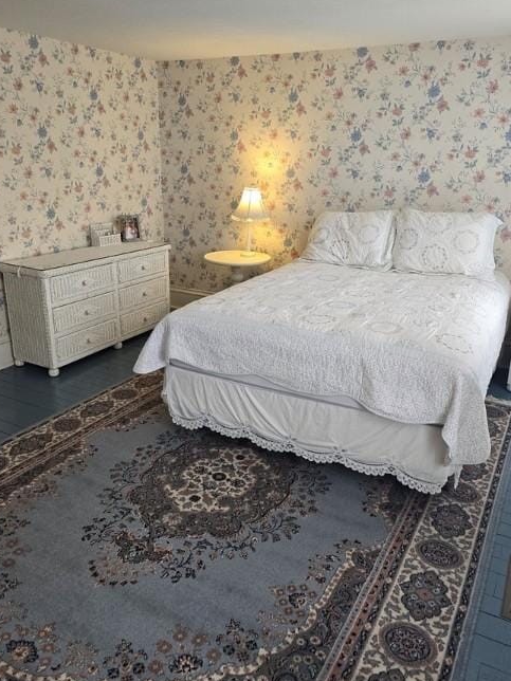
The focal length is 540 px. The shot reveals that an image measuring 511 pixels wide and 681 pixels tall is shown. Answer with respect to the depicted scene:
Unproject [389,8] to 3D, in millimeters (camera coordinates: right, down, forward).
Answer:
(690, -1703, 2728)

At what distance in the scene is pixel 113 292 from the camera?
4.00 m

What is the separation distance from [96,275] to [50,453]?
152 centimetres

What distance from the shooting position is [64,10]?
111 inches

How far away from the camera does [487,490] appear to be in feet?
8.14

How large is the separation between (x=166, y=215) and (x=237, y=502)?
333cm

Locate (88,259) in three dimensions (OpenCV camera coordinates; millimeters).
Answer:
(-1174, -569, 3769)

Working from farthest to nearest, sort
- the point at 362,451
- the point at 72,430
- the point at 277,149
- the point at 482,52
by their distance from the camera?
the point at 277,149, the point at 482,52, the point at 72,430, the point at 362,451

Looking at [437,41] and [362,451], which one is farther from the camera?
[437,41]

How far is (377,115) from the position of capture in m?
3.88

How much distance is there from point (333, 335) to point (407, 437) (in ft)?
1.78

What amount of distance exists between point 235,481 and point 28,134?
8.94 feet

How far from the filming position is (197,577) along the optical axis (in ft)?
6.42

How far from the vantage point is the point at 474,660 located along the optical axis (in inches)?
65.1

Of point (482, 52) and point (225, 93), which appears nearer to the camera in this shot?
point (482, 52)

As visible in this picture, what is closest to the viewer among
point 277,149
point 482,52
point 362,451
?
point 362,451

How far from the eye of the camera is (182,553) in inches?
81.7

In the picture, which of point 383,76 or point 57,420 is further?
point 383,76

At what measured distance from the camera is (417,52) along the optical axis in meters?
3.64

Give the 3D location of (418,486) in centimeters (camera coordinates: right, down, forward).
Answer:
(71, 64, 235)

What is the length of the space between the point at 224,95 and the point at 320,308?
8.32 ft

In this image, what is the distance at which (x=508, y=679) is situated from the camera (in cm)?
159

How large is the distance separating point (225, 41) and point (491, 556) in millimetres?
3423
